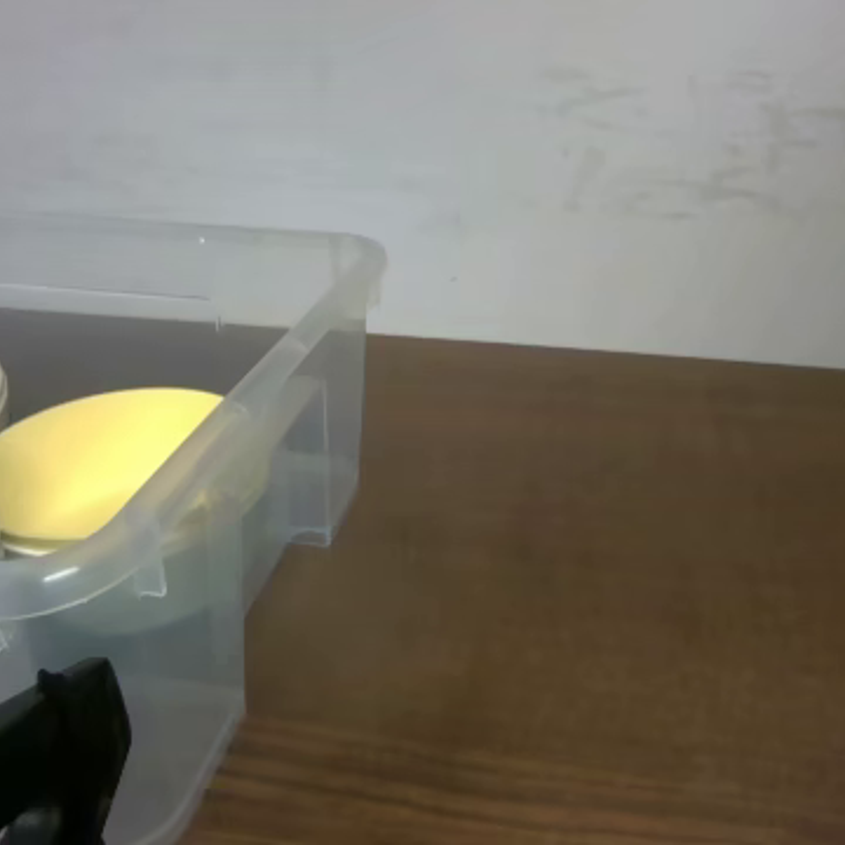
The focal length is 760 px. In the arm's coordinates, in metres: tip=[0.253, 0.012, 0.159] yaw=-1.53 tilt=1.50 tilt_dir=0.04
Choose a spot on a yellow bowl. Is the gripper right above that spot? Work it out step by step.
Yellow bowl: pixel (66, 465)
Where the gripper would land: below the image
Error right in the image: about -0.195 m
Error up in the image: about 0.231 m
Image right, in the arm's axes = (cos(yaw), sin(yaw)) = (cos(-1.53), sin(-1.53)) = (0.041, -0.999)
Image up, in the arm's axes = (-sin(yaw), cos(yaw)) = (0.999, 0.041)
Move = error right * image right + error up * image up = -0.195 * (0.041, -0.999) + 0.231 * (0.999, 0.041) = (0.223, 0.204) m
Target = tip + move = (0.253, 0.012) + (0.223, 0.204) = (0.476, 0.216) m
Length of the move = sqrt(0.223^2 + 0.204^2) = 0.302 m
Lined up (within 0.02 m)? 0.302 >= 0.02, so no
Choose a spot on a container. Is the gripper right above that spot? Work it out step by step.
Container: pixel (109, 303)
Where the gripper would land: below the image
Error right in the image: about -0.213 m
Error up in the image: about 0.334 m
Image right, in the arm's axes = (cos(yaw), sin(yaw)) = (cos(-1.53), sin(-1.53)) = (0.041, -0.999)
Image up, in the arm's axes = (-sin(yaw), cos(yaw)) = (0.999, 0.041)
Move = error right * image right + error up * image up = -0.213 * (0.041, -0.999) + 0.334 * (0.999, 0.041) = (0.325, 0.226) m
Target = tip + move = (0.253, 0.012) + (0.325, 0.226) = (0.578, 0.238) m
Length of the move = sqrt(0.325^2 + 0.226^2) = 0.396 m
Lined up (within 0.02 m)? 0.396 >= 0.02, so no
